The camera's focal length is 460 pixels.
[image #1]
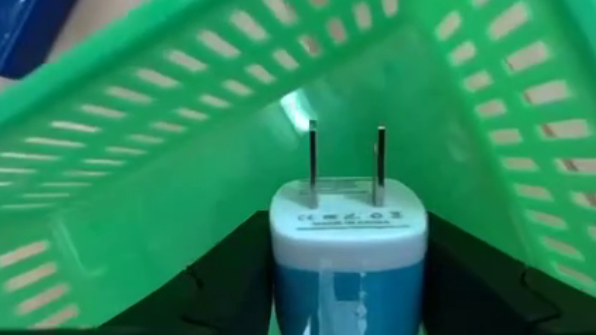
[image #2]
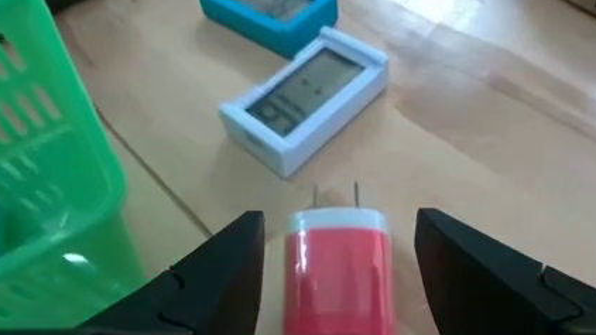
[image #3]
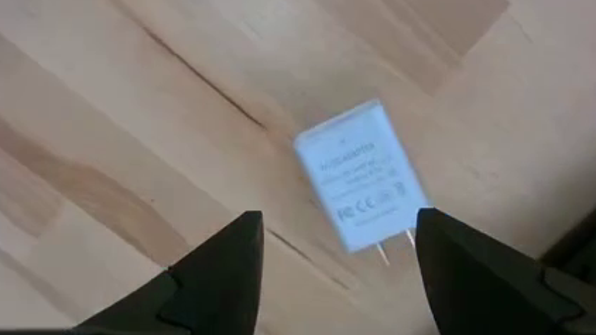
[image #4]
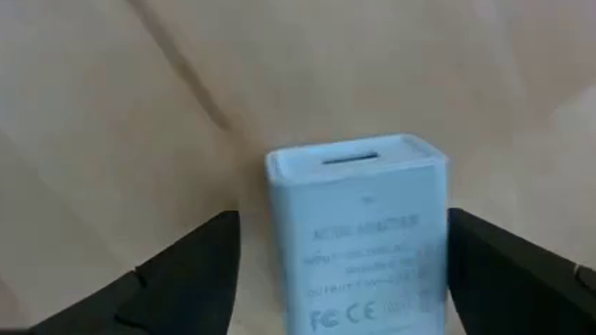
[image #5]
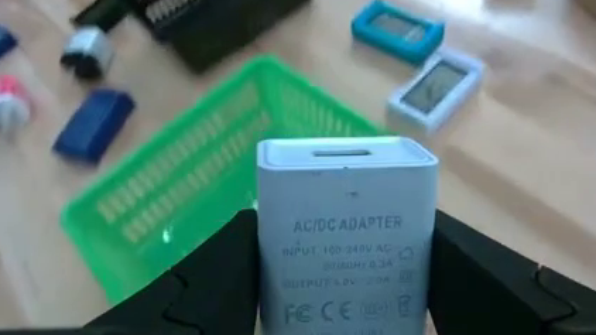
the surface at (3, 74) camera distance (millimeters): 435
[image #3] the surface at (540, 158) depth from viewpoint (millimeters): 179
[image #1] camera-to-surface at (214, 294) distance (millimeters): 67
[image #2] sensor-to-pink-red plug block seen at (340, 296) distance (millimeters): 116
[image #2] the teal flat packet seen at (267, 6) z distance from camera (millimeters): 217
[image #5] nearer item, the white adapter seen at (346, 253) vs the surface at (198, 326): surface at (198, 326)
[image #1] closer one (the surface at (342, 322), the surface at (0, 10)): surface at (342, 322)
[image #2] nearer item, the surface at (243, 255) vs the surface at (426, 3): surface at (243, 255)
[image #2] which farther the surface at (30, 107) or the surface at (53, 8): surface at (53, 8)
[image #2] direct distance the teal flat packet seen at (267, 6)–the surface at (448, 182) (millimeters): 119
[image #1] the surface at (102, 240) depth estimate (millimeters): 157
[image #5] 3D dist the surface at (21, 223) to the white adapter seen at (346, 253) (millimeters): 316
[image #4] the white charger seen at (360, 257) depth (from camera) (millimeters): 88
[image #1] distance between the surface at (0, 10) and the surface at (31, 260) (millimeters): 85
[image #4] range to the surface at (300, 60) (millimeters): 101
